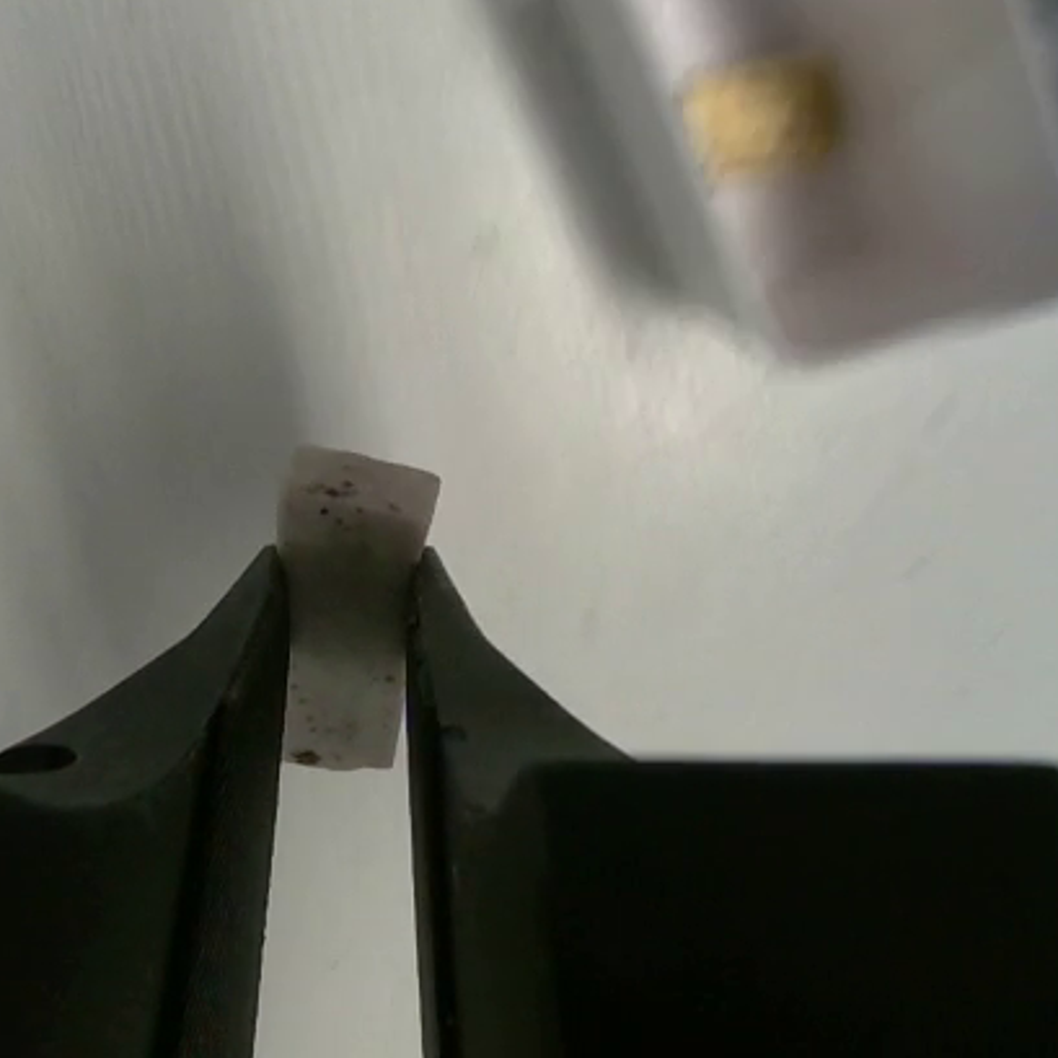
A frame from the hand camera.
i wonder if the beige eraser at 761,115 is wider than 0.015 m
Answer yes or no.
Yes
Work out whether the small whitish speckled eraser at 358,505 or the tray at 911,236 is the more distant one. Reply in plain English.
the tray
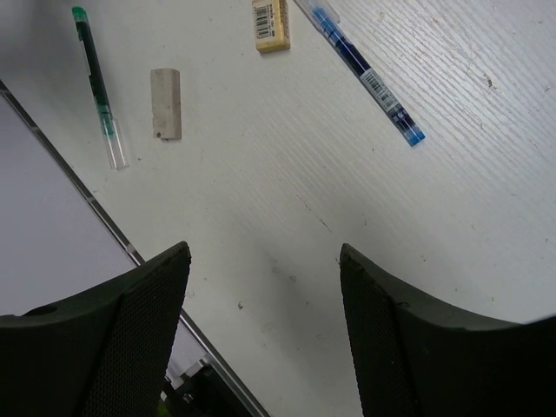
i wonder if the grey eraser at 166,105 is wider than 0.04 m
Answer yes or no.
No
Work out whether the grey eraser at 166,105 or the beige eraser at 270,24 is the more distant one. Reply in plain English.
the grey eraser
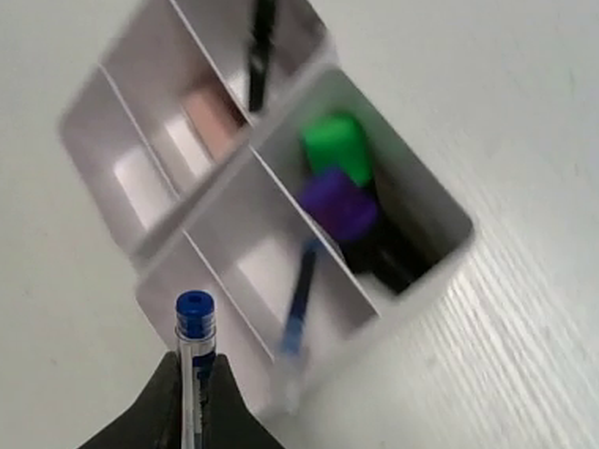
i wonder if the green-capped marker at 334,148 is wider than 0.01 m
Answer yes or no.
Yes
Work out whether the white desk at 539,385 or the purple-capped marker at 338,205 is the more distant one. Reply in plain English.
the white desk
